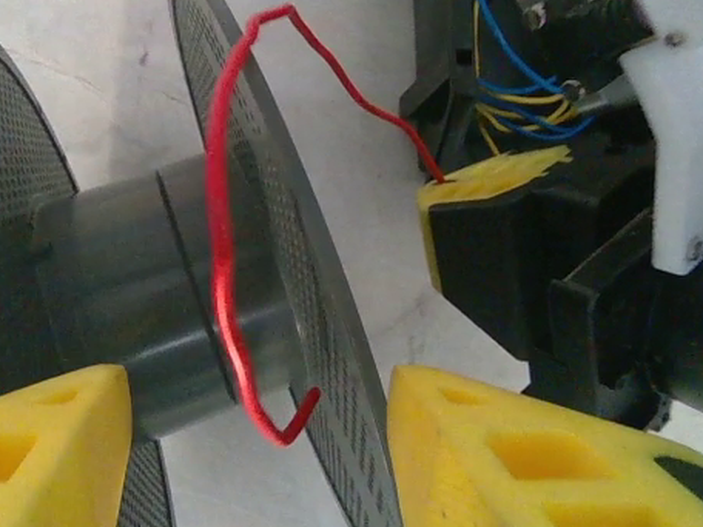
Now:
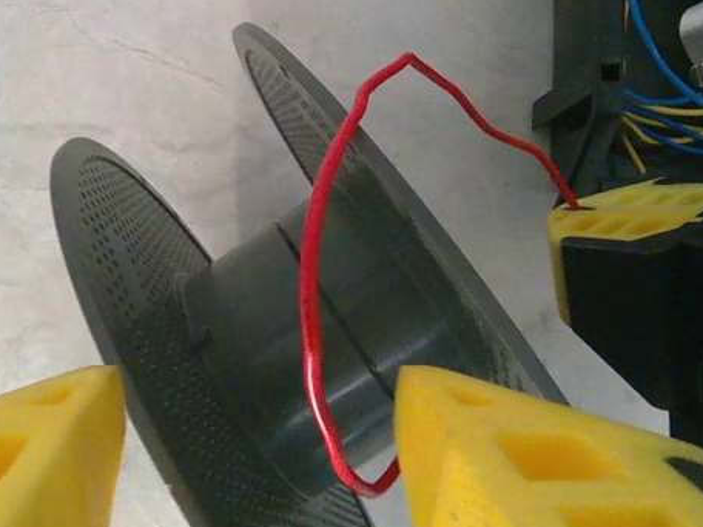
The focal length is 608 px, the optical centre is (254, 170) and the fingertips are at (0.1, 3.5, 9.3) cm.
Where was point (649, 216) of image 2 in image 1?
[503, 178]
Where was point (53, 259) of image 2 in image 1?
out of view
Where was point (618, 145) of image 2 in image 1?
[477, 134]
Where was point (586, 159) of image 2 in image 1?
[448, 140]
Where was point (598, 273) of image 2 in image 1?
[461, 230]
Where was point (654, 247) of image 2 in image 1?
[508, 199]
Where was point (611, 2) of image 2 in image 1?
out of view
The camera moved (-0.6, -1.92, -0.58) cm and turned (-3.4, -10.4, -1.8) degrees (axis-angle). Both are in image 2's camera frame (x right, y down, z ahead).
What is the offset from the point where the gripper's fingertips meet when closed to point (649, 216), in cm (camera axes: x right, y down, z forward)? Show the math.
Same point in image 1: (503, 178)
Lens distortion: small
Corrected for the turn = (503, 178) rotated by (3.4, 10.4, 1.8) degrees = (644, 151)
Parallax in y = 151 - 216 = -65 px
Pixels from centre = 151 - 170 = -19 px
Depth = (focal length * move down - pixels from centre * move ahead) / parallax = (608 * (-1.92) - (-19) * (-0.58)) / (-65) = (-1167.36 - 11.02) / (-65) = -1178.38 / (-65) = 18.1 cm
Right of the camera ≈ 11.9 cm
Down from the camera ≈ 1.4 cm
Offset = (right, down, depth) - fingertips = (11.9, 1.4, 18.1) - (0.1, 3.5, 9.3) = (11.8, -2.1, 8.8) cm
Is that point where the fingertips would close? no
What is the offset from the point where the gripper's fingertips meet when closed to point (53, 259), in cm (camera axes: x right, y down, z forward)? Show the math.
Same point in image 1: out of view, so can't triangulate
Depth ≈ 32.0 cm
Right of the camera = (x - centre x) * depth / focal length = (53 - 254) * 32.0 / 608 = -10.6 cm
Down from the camera = (y - centre y) * depth / focal length = (259 - 170) * 32.0 / 608 = 4.7 cm
Offset = (right, down, depth) - fingertips = (-10.6, 4.7, 32.0) - (0.1, 3.5, 9.3) = (-10.7, 1.2, 22.7) cm
Is that point where the fingertips would close? no
